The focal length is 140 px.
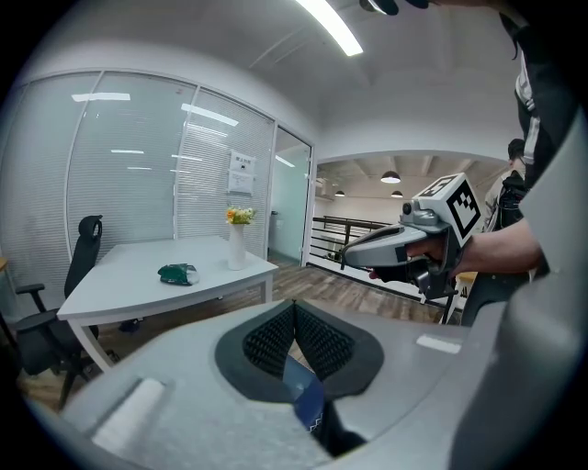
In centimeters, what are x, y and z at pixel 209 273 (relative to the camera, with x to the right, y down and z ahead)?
(-40.5, 19.3, 60.2)

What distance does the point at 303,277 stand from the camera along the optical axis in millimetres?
2263

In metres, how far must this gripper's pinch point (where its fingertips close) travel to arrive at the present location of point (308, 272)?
2.492

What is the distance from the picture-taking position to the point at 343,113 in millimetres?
2078

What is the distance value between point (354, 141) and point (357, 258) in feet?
8.810

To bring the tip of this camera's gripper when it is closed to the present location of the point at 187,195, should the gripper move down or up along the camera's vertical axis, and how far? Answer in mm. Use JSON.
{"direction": "up", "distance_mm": 433}

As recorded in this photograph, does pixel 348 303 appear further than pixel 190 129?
Yes

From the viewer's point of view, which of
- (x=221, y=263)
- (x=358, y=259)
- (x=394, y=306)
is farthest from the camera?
(x=394, y=306)

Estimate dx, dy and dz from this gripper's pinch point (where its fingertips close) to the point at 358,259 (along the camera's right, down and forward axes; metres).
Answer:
(0.068, -0.024, 0.038)

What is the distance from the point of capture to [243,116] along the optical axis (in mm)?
1374

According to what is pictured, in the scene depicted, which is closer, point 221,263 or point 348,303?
point 221,263

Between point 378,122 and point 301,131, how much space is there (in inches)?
52.10

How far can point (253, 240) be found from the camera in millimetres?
1822

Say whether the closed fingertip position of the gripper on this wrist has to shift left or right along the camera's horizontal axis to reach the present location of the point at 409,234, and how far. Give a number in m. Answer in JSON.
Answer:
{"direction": "right", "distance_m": 0.129}

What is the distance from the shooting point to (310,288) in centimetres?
192.1

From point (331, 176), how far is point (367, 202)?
122.7 centimetres

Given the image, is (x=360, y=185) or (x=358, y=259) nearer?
(x=358, y=259)

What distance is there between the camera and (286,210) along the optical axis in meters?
2.912

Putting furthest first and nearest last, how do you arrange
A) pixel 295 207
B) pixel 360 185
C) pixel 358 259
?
pixel 360 185 → pixel 295 207 → pixel 358 259

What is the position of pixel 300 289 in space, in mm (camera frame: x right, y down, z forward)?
(124, 804, 1891)

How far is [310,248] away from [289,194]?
1.233m

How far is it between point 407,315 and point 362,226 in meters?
1.542

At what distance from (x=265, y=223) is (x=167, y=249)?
1.271 meters

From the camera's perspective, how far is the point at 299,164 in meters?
2.580

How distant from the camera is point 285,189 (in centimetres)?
284.7

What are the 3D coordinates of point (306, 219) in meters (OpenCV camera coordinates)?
(0.274, -0.267, 2.650)

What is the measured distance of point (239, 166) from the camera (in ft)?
4.905
